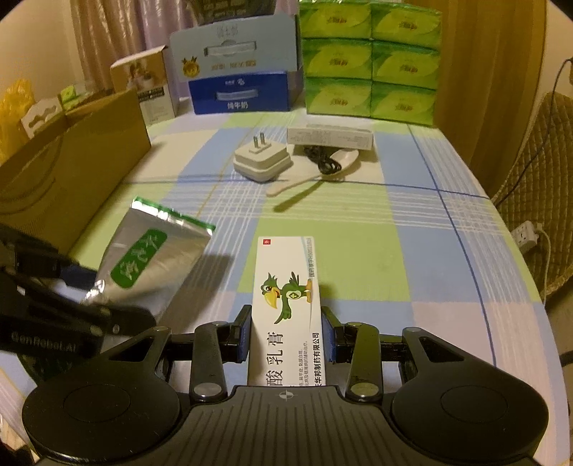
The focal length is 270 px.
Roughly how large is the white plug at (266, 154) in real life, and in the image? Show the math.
True size ≈ 6.9 cm
Endpoints: (241, 174), (282, 143)
Apparent size = √((282 - 241)² + (174 - 143)²) = 51 px
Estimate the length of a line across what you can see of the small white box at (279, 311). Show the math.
True size ≈ 3.4 cm
Endpoints: (251, 311), (320, 311)
Apparent size = 320 - 251 = 69 px
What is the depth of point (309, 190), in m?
0.320
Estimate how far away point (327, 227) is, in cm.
27.5
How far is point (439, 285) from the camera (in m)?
0.214
